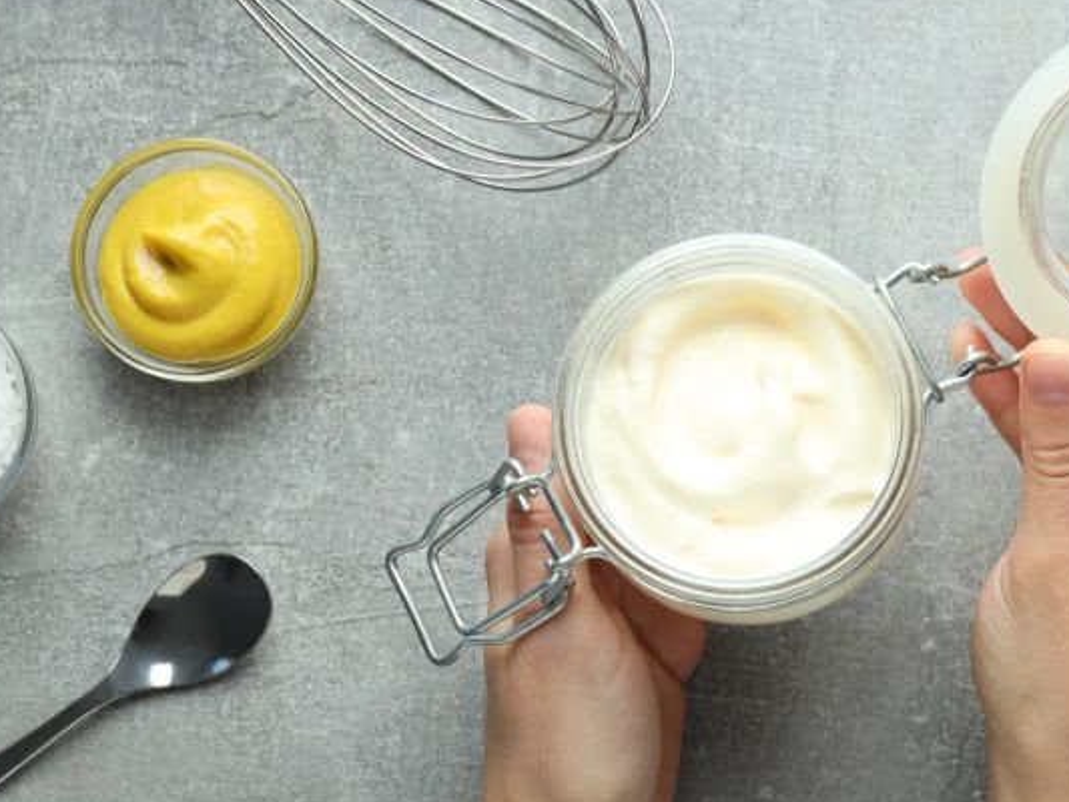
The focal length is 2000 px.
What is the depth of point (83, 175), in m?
0.604
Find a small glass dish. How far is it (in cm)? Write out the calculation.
Pixel: (115, 201)
Opposite edges: (131, 155), (247, 371)
Apparent size = sqrt((247 - 131)**2 + (371 - 155)**2) = 245 px
Real size ~ 7.2 cm
Depth = focal length * real size / apparent size = 2000 * 7.2 / 245 = 58.8 cm
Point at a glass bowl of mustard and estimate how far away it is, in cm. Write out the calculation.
Pixel: (193, 261)
Opposite edges: (73, 235), (315, 285)
Apparent size = sqrt((315 - 73)**2 + (285 - 235)**2) = 247 px
Real size ~ 7.1 cm
Depth = focal length * real size / apparent size = 2000 * 7.1 / 247 = 57.5 cm
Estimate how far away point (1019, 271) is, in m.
0.487
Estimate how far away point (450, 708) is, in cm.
60.0
